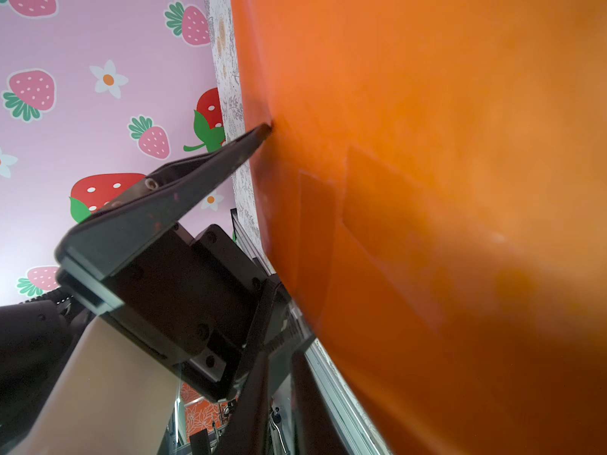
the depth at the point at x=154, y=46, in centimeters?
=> 48.8 centimeters.
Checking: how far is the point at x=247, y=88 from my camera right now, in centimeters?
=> 9.9 centimeters.
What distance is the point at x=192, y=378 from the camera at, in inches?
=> 5.0 inches.
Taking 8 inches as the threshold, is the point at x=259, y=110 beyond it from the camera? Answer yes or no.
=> No.
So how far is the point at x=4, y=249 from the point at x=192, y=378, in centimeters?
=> 68.1 centimeters.
